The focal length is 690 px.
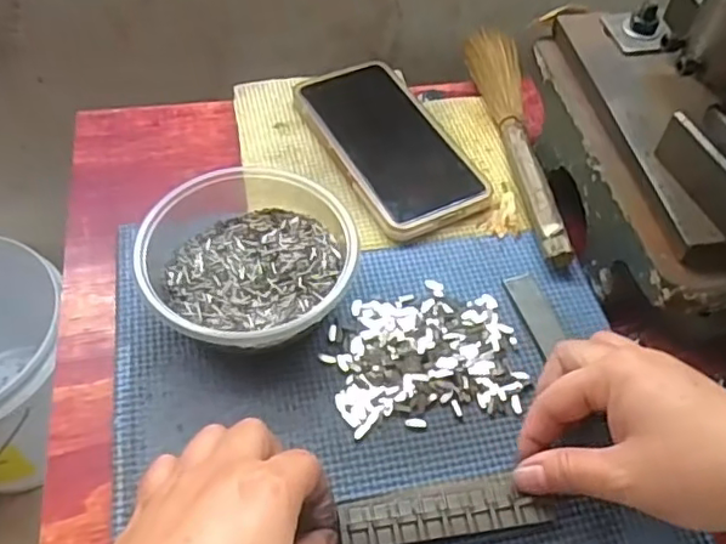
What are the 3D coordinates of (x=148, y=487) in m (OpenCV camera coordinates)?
(-0.092, 0.092, 0.297)

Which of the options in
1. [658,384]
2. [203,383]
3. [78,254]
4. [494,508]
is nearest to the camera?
[658,384]

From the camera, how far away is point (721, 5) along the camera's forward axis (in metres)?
0.33

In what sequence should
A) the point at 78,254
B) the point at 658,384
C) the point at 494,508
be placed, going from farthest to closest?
the point at 78,254 → the point at 494,508 → the point at 658,384

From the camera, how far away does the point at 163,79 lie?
69.6 cm

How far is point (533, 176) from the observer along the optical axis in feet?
1.47

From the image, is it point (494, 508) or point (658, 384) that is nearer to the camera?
point (658, 384)

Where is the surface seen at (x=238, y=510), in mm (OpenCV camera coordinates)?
(-45, 86, 251)

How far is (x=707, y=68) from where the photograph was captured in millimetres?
350

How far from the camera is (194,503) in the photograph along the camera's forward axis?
261mm

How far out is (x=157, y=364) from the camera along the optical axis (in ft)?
1.22

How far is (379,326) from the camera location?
0.39 metres

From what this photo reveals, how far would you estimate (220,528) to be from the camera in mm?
244

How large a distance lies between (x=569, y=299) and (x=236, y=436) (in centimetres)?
21.5

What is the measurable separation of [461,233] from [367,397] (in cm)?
13.4

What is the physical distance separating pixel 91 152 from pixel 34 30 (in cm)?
27.1

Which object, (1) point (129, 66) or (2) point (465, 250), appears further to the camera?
(1) point (129, 66)

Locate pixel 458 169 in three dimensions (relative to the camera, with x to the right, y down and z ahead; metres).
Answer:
(0.063, -0.068, 0.458)

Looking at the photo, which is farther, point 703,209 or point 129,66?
point 129,66

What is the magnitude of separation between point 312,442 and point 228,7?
0.48 m

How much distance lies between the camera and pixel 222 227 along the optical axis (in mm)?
407

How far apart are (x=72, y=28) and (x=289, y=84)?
0.28 meters

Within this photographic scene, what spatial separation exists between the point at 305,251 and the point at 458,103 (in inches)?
8.02
